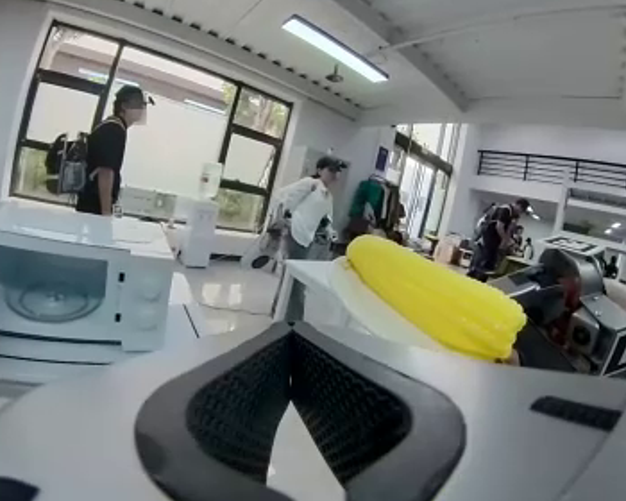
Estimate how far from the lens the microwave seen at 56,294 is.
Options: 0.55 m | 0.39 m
0.55 m
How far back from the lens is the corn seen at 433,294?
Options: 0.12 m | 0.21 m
0.21 m
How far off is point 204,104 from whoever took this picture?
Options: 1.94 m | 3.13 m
3.13 m
